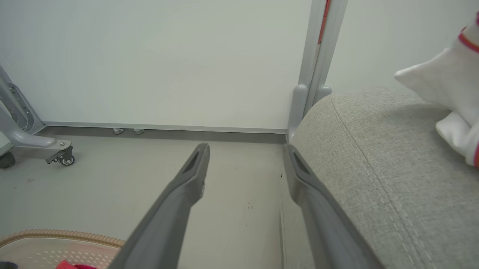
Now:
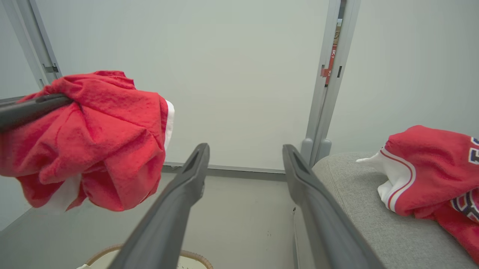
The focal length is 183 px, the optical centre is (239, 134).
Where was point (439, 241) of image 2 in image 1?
out of view
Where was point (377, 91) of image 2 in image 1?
[397, 11]
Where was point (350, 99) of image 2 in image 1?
[360, 24]
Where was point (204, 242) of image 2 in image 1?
hidden
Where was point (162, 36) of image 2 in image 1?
out of view
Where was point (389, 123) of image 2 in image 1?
[408, 60]
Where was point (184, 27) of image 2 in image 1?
out of view
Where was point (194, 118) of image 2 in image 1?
[149, 62]
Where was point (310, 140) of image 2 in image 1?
[304, 87]
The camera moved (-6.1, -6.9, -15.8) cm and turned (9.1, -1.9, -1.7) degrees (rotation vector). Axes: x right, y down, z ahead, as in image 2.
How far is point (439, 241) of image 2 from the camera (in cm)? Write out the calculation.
Match in image 1: out of view, so can't triangulate
Depth by eye ≈ 21.1 cm
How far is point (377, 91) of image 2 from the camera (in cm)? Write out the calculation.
Match in image 1: (397, 11)
Lens distortion: too large to triangulate
Depth by eye ≈ 58.7 cm
